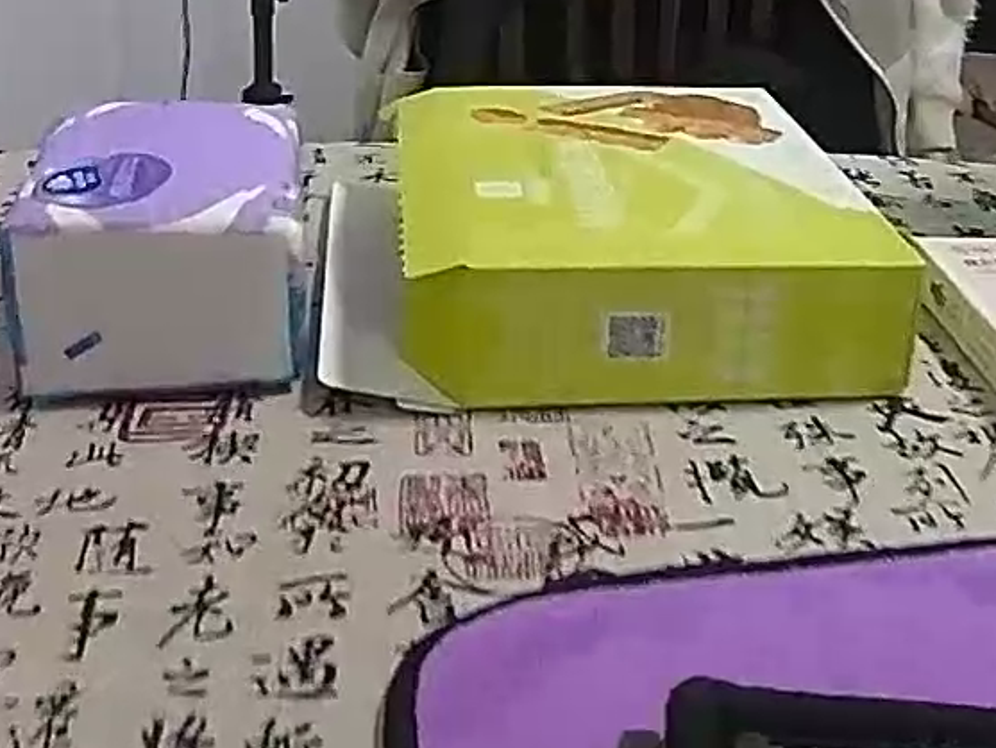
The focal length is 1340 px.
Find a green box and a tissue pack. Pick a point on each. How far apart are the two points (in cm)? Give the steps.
Green box: pixel (598, 246), depth ≈ 41.7 cm
Tissue pack: pixel (151, 246), depth ≈ 38.5 cm
Difference in the image plane ≈ 13.7 cm
Depth difference = 41.7 − 38.5 = 3.2 cm
Distance = √(difference in the image plane² + depth difference²) = √(13.7² + 3.2²) = 14.1 cm
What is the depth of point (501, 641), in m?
0.316
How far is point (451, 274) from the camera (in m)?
0.399
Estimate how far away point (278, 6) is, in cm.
160.8
